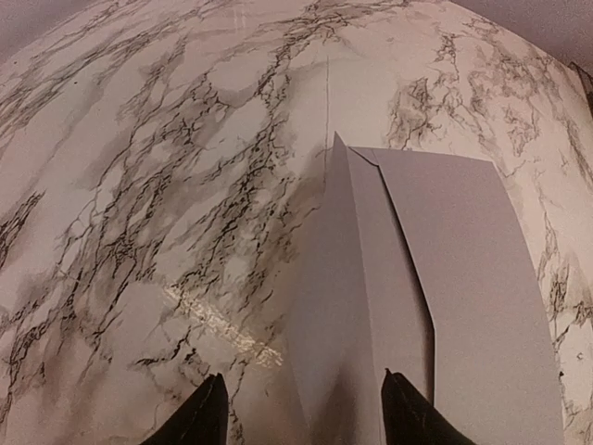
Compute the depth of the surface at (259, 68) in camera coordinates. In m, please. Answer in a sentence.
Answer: The surface at (259, 68) appears at a camera distance of 0.223 m.
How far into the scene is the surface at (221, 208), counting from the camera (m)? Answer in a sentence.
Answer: The image puts the surface at (221, 208) at a depth of 0.160 m.
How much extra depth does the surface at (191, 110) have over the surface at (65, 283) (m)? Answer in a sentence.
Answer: The camera's distance to the surface at (191, 110) is greater than its distance to the surface at (65, 283) by 0.063 m.
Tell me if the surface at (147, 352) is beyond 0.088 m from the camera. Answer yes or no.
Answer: yes
